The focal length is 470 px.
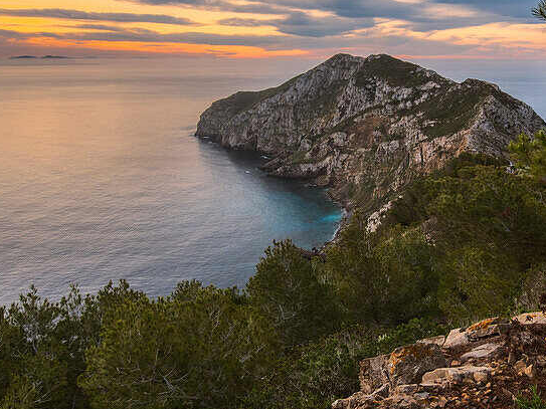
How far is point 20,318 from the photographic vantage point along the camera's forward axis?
2144cm

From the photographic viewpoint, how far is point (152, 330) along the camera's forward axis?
13581 mm

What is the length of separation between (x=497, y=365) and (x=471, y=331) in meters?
1.45

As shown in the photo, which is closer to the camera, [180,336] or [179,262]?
[180,336]

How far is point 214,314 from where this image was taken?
56.3 feet

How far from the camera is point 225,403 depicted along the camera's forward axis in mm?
13119

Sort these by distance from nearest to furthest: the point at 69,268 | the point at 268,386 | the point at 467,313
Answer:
the point at 268,386 < the point at 467,313 < the point at 69,268

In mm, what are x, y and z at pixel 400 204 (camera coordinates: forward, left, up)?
(51635, -14698, 51)

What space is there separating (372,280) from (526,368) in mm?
15111

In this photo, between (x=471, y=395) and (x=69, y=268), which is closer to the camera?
(x=471, y=395)

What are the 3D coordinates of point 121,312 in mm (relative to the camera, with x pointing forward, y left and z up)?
(15674, 4418, -3235)

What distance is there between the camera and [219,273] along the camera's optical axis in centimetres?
6072

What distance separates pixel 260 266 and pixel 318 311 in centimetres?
318

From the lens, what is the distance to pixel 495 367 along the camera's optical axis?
5.99 meters

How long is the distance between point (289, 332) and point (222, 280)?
39144 millimetres

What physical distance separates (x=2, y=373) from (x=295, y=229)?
2340 inches

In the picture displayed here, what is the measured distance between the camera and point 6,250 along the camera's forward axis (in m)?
68.5

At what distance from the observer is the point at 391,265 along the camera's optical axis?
21.6 m

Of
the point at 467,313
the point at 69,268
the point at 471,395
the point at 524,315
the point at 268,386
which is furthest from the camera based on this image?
the point at 69,268

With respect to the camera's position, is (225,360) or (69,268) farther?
(69,268)

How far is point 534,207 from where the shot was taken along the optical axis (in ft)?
43.4

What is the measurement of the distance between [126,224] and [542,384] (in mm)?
78261

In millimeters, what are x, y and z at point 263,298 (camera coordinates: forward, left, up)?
(21262, 177, -4082)
